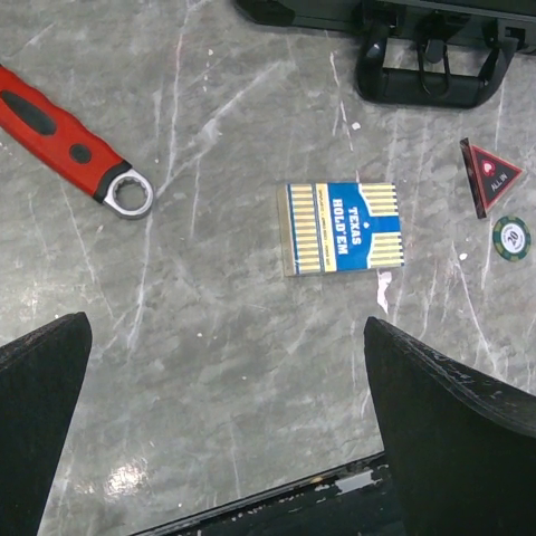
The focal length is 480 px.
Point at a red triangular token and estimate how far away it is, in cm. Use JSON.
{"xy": [494, 173], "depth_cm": 41.5}
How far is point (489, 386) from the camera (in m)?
0.091
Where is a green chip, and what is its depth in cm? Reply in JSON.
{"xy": [510, 231], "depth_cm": 42.0}
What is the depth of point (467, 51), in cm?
42.1
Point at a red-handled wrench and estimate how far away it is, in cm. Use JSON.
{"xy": [46, 128], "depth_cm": 30.6}
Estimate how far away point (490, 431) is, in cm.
7.4
